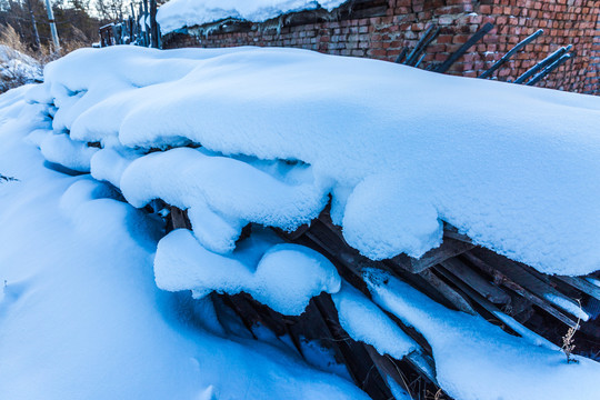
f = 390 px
Q: Estimate the distance between the camera and the wooden plank seen at [529, 280].
A) 0.98 metres B) 1.57 metres
A: B
Q: How far apart, point to point, are the wooden plank seen at [529, 280] and the surface at [88, 327]?
A) 3.05 metres B) 1.98 metres
A: B
Q: From this vantage point, how far off is the surface at [542, 295]?
A) 1.53 metres B) 0.56 metres C) 0.93 metres D) 0.34 metres
A: A
Q: What's the depth of the surface at [347, 119] in this frame?
A) 1.68 metres B) 1.07 metres C) 2.62 metres
A: A
Q: How far away does the surface at [88, 327] sit from the point where this was shot?
A) 18.40 metres B) 3.99 metres C) 8.57 metres D) 1.86 metres
A: D
